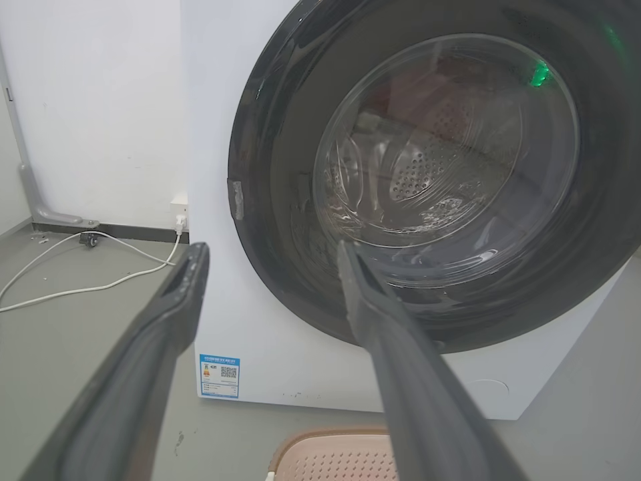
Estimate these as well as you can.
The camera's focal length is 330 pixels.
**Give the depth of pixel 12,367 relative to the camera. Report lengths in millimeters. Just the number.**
630

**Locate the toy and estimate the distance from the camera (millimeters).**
Not in view

